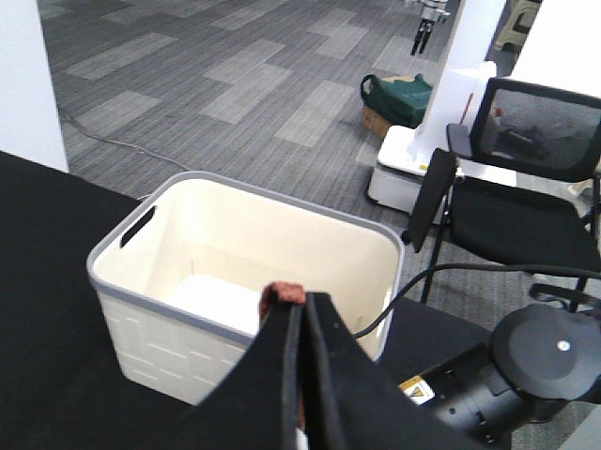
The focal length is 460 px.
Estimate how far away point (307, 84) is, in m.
3.38
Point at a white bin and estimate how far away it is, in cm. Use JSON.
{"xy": [180, 274], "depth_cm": 79.8}
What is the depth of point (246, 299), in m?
0.80
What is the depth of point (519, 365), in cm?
35.6
